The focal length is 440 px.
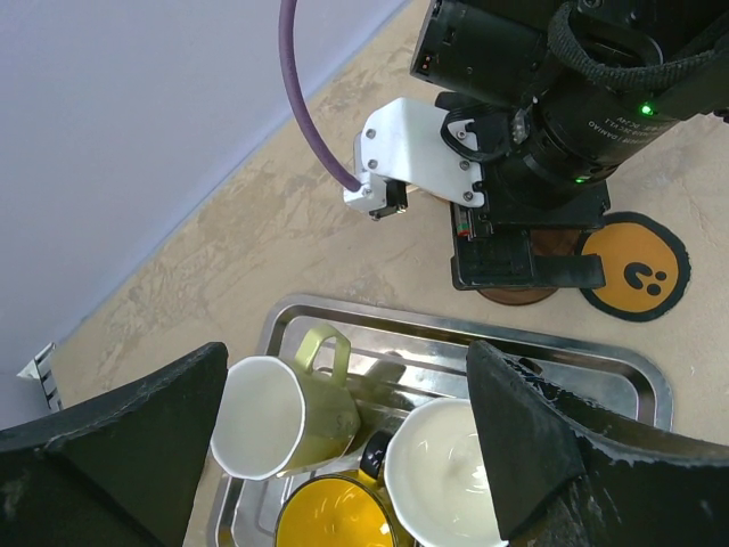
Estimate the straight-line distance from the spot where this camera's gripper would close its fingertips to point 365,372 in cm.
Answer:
26.2

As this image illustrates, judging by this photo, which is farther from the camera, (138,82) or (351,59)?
(351,59)

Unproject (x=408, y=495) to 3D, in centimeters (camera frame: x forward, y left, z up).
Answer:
(26.0, -2.2, -12.8)

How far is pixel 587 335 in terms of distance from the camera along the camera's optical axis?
13.63 inches

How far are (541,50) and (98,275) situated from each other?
56.9 centimetres

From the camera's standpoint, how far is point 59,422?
8.1 cm

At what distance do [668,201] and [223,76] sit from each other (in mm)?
446

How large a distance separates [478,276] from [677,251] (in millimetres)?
188

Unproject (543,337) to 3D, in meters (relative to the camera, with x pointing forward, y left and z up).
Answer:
(0.354, -0.139, -0.049)

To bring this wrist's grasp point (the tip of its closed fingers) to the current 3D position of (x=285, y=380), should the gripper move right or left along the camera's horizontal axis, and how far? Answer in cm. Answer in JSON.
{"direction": "left", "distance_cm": 5.5}

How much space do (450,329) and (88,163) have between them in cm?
40.4

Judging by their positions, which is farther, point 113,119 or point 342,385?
point 113,119

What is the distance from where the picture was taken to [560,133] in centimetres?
20.6

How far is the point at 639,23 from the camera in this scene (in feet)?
0.483

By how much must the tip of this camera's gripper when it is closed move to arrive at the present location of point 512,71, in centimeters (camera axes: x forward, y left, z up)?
(3.4, -6.7, 11.0)

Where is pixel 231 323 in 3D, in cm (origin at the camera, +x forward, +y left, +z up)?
(47.5, 14.8, -4.9)

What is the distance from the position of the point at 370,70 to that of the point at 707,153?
342 mm

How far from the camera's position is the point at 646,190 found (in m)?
0.361

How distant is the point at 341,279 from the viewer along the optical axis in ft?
1.448

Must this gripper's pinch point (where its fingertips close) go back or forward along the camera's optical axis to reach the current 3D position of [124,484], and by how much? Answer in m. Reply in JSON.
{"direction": "back", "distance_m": 0.064}

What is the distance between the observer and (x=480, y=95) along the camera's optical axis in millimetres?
196

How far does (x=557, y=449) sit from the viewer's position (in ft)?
0.260

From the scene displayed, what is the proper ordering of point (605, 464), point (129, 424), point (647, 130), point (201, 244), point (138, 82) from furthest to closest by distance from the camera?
point (201, 244), point (138, 82), point (647, 130), point (129, 424), point (605, 464)

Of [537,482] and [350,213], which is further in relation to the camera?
[350,213]

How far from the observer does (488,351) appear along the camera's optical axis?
0.130 meters

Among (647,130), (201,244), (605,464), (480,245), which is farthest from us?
(201,244)

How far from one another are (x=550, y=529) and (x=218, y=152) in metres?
0.542
